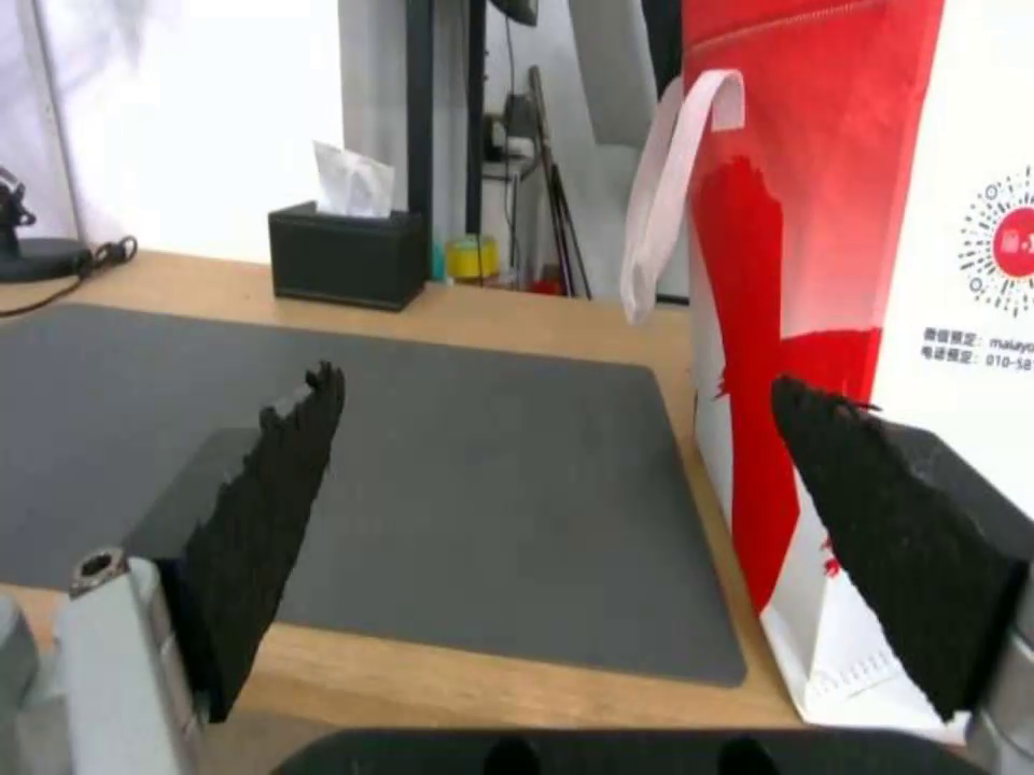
<question>What's the z-distance of the black tissue box from the camera, in centimeters? A rough figure will do. Tell me briefly.</question>
<answer>That's 75 centimetres.</answer>
<question>How long is the black tissue box in reality, in centimeters? A rough figure will do. Tell me briefly.</question>
<answer>I'd guess 23 centimetres.</answer>
